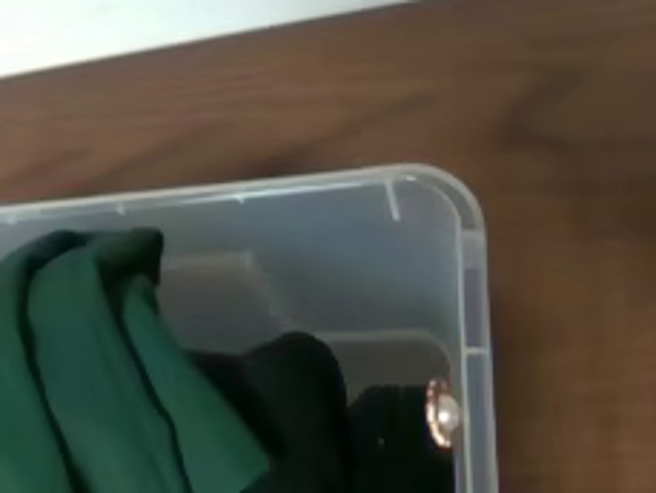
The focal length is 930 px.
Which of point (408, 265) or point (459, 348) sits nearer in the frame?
point (459, 348)

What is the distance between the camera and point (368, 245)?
1.312 feet

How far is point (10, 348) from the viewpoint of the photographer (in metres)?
0.313

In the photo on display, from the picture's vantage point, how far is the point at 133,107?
55.8 centimetres

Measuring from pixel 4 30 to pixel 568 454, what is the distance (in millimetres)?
395

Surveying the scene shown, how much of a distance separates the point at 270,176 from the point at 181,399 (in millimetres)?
235

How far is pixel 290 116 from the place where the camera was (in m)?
0.534

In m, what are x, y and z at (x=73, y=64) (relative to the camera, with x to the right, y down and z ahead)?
(-0.164, -0.117, 0.584)

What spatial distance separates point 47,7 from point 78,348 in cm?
29.7

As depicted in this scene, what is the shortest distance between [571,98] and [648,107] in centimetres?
3.6

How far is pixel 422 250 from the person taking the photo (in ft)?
1.269

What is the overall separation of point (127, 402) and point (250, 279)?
138 mm

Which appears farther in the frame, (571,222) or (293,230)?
(571,222)

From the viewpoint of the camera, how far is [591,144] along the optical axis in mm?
492

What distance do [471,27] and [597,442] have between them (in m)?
0.236

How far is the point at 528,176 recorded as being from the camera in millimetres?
491

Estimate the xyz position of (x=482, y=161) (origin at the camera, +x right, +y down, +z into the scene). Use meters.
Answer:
(0.076, -0.043, 0.499)

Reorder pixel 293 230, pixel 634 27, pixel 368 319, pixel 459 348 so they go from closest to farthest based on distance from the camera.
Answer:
pixel 459 348 < pixel 293 230 < pixel 368 319 < pixel 634 27

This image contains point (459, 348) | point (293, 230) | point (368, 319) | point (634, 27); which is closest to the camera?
point (459, 348)

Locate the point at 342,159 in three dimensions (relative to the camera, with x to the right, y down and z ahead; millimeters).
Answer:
(6, -47, 516)

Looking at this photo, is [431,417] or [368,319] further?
[368,319]

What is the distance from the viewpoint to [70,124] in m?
0.563

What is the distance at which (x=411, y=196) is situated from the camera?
14.17 inches
